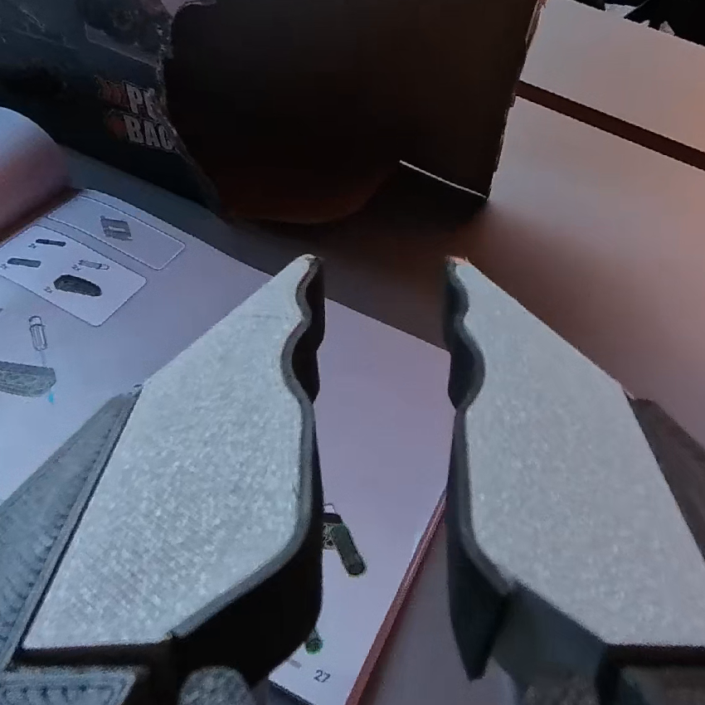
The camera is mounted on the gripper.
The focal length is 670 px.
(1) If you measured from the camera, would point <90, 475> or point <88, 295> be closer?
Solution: point <90, 475>
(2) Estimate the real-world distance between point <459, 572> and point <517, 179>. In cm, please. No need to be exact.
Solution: 29 cm
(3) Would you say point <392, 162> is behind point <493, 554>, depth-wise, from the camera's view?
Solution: yes
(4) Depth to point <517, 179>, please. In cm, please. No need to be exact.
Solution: 33 cm
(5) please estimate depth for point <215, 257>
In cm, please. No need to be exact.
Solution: 27 cm
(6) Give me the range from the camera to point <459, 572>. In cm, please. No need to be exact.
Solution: 8 cm
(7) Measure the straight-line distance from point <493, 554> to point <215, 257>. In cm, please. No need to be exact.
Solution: 22 cm
